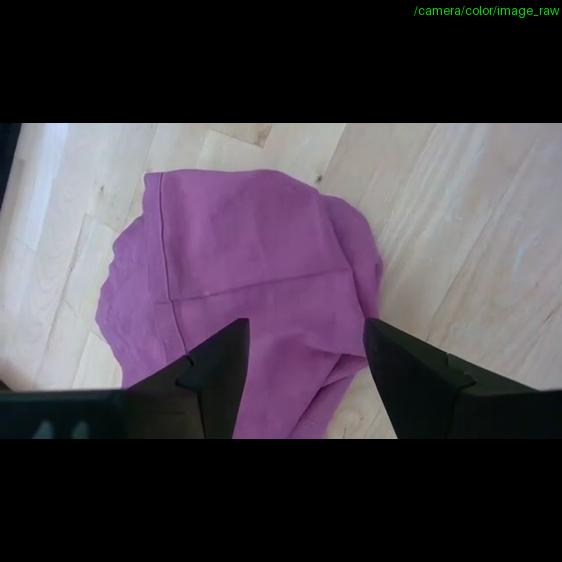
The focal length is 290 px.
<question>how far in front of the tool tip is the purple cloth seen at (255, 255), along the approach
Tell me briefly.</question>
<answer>Roughly 0.062m ahead of the tips.</answer>
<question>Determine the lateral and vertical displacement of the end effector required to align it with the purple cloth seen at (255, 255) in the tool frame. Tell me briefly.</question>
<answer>Correction is 0.027m left and 0.015m up.</answer>
